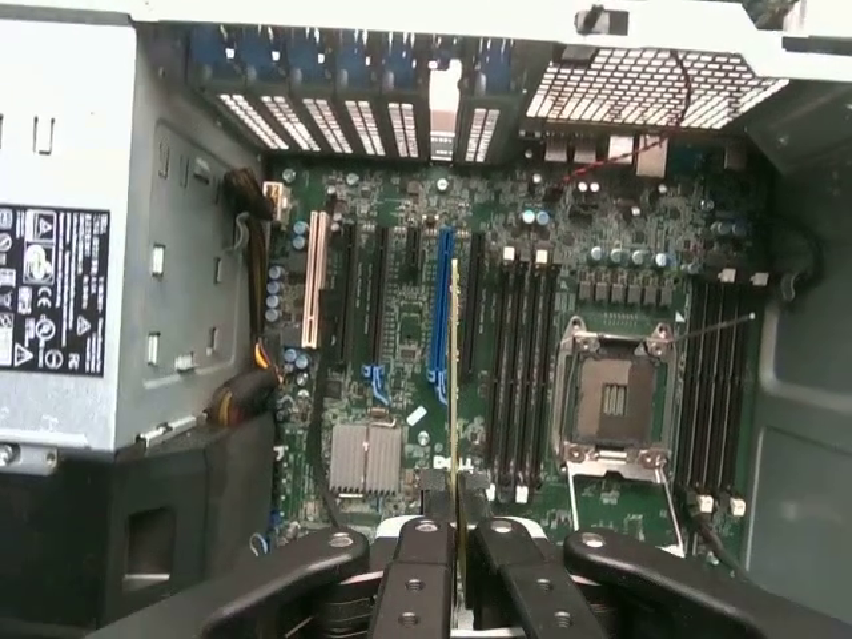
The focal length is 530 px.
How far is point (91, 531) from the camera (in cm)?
20.1
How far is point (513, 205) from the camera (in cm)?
34.2
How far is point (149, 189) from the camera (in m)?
0.216
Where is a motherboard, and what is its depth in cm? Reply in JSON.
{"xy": [605, 356], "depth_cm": 33.8}
